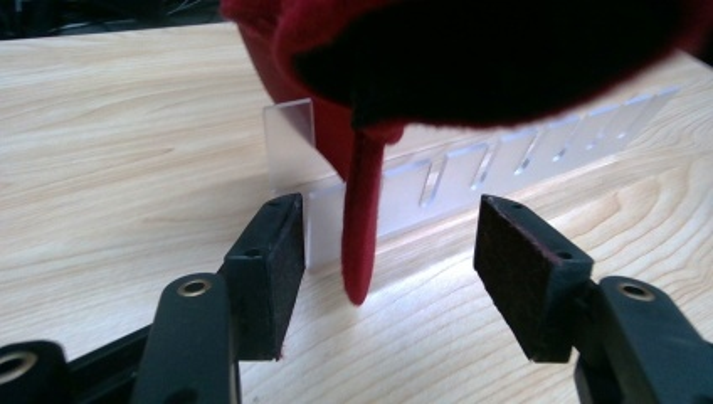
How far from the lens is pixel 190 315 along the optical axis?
0.062m

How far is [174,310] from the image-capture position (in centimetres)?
6.4

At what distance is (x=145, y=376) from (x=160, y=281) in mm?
200

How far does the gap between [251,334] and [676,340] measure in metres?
0.077

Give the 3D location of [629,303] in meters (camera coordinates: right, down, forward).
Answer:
(0.049, 0.018, 0.065)

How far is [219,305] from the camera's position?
65 mm

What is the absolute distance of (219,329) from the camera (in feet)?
0.194

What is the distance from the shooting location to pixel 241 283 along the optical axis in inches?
2.96

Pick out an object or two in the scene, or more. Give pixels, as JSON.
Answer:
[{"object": "rack", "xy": [470, 172]}, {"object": "cloth", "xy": [470, 58]}]

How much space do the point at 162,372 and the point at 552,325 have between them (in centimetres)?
7.5

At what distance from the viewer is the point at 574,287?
0.075 m

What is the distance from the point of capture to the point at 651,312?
2.46 inches

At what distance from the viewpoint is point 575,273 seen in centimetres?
7.4

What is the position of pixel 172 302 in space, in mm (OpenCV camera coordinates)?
(-33, 18, 66)
